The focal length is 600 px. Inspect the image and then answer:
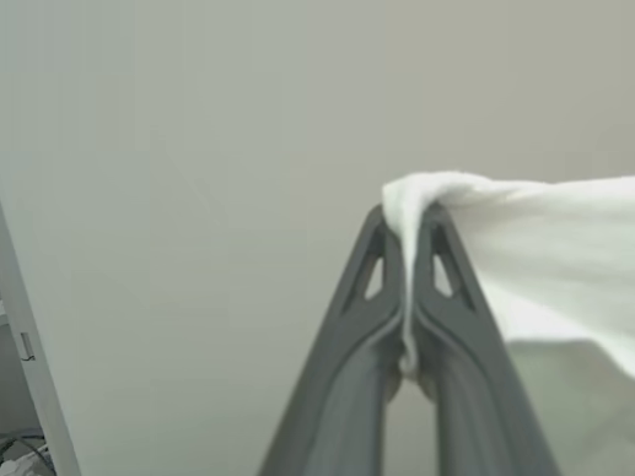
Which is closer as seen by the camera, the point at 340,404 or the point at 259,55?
the point at 340,404

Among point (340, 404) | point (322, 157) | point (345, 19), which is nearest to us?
point (340, 404)

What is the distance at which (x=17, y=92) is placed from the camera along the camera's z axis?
58.6 centimetres

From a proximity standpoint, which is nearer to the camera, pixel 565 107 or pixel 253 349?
pixel 565 107

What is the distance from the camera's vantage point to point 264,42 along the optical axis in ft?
1.82

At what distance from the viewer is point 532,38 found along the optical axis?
21.28 inches

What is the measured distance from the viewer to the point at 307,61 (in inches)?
22.07

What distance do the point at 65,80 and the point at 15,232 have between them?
0.571ft

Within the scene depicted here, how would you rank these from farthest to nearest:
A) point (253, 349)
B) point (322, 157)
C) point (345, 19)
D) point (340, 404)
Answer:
point (253, 349), point (322, 157), point (345, 19), point (340, 404)

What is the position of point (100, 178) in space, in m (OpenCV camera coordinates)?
(-0.215, -0.061, 0.619)

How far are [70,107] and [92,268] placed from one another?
0.17 metres

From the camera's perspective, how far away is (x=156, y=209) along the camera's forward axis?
2.069ft

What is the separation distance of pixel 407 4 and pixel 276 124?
170 mm

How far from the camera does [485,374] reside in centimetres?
7.1

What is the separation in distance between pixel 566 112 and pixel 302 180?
0.901 ft

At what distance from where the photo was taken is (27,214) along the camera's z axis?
63.9cm

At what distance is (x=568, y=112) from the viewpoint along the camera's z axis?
1.862ft

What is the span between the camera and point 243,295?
66.9 cm

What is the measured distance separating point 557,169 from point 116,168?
444 mm

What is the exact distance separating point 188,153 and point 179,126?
28 mm

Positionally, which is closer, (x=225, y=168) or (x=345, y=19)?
(x=345, y=19)

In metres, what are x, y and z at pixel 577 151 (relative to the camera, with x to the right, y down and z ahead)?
(0.265, -0.088, 0.583)

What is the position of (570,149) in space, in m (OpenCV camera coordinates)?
(0.257, -0.090, 0.582)
